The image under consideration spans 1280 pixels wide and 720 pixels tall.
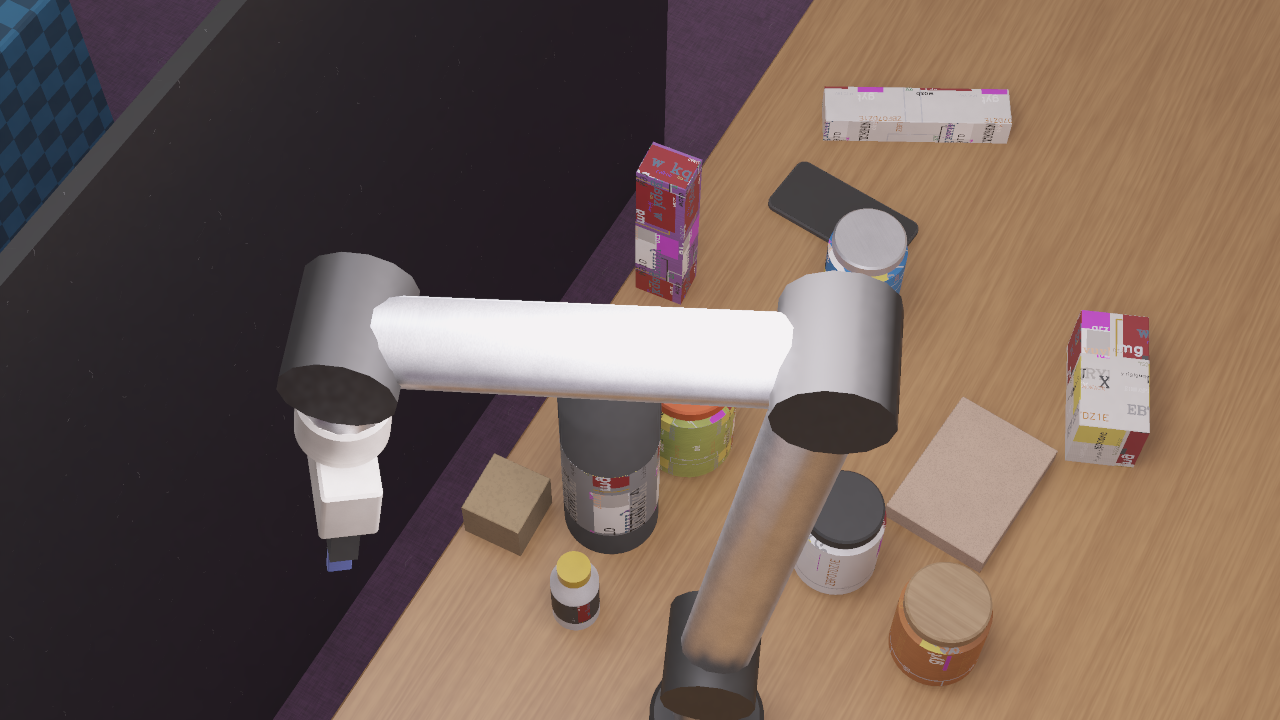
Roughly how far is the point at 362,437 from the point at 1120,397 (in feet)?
2.696

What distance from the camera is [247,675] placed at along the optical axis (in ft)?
8.018

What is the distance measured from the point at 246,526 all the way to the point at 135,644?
0.198m

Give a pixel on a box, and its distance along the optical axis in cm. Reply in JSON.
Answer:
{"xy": [916, 114], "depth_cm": 202.7}

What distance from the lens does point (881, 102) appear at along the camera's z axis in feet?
6.675

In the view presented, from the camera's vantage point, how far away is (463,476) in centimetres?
278.3

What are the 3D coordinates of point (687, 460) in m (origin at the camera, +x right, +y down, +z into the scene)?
(0.044, 0.093, 1.815)

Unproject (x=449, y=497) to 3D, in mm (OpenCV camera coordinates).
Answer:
(-269, 194, 2766)

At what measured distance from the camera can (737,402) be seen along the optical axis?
1.169 m

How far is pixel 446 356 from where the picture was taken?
1194 mm

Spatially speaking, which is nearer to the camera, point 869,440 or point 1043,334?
point 869,440

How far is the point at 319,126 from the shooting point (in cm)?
196.1

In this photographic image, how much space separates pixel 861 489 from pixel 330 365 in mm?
669

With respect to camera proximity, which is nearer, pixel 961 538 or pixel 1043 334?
pixel 961 538

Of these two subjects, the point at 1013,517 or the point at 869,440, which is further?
the point at 1013,517

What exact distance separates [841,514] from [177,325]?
2.170ft

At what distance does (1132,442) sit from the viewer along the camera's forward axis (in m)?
1.816

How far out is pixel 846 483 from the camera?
1.726m
